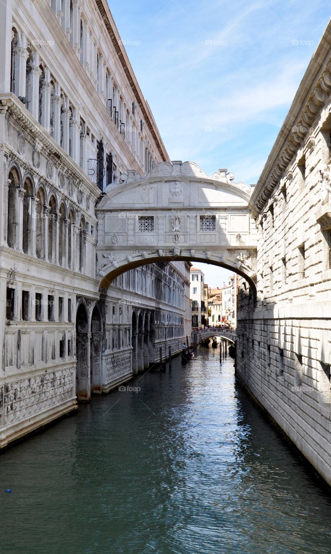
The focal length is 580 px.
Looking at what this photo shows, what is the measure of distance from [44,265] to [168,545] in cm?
924

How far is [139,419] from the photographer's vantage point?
1872 cm

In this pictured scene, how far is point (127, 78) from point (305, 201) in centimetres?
1976

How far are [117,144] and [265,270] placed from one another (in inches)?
442

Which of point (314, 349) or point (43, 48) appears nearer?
point (314, 349)

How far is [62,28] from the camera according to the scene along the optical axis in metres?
17.6

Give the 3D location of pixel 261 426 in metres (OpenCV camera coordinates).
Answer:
(2.91, 4.53, 17.67)

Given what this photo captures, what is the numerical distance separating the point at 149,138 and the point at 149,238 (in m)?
19.3

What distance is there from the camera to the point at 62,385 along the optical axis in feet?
58.8

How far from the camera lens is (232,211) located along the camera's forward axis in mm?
22344

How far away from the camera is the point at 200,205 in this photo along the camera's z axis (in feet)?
72.8

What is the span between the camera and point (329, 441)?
1046cm

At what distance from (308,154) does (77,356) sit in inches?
498

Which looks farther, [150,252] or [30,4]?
[150,252]

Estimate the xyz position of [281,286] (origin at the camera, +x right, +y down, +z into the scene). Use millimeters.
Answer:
(3353, 269, 16875)

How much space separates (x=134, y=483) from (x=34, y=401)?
4.66m

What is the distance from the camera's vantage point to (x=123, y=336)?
28.8 m

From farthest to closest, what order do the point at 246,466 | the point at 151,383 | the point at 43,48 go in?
the point at 151,383 > the point at 43,48 > the point at 246,466

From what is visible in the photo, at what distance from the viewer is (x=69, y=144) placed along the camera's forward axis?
19.6 m

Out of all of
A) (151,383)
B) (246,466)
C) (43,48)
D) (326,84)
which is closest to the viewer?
(326,84)

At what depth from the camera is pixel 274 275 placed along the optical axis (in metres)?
18.5

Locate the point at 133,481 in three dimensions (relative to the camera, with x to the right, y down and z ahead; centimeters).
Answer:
(-64, 413, 1179)
